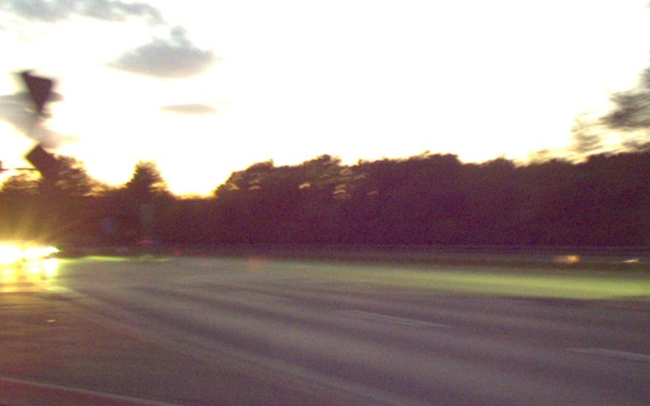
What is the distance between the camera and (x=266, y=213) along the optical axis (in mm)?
74058

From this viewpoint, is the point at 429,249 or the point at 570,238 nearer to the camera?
the point at 570,238

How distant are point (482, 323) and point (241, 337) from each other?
12.5 feet

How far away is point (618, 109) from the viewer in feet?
150

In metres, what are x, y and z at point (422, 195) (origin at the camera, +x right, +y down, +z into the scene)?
(6.63, -0.51, 51.77)

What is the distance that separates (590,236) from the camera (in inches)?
1606

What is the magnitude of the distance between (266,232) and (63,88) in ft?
212

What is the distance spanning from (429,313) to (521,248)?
107 ft

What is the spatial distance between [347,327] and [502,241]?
117 ft

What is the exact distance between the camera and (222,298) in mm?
18554

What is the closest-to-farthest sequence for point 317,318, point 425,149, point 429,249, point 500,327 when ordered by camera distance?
1. point 500,327
2. point 317,318
3. point 429,249
4. point 425,149

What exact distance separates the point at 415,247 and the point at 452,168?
645 cm

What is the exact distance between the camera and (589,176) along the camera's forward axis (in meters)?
40.4

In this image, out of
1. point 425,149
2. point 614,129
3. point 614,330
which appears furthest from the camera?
point 425,149

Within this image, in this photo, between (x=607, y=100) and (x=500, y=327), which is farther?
(x=607, y=100)

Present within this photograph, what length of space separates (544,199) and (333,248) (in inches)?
905

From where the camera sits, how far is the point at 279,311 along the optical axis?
1477cm

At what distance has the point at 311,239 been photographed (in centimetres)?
6509

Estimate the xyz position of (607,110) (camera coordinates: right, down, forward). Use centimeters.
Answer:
(1683, -533, 4549)

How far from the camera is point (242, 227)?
75.6m

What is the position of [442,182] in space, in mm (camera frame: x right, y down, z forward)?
(8272, -1329, 53373)

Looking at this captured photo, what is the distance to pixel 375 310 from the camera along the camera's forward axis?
14.7 meters

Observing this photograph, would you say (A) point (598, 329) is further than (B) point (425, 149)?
No
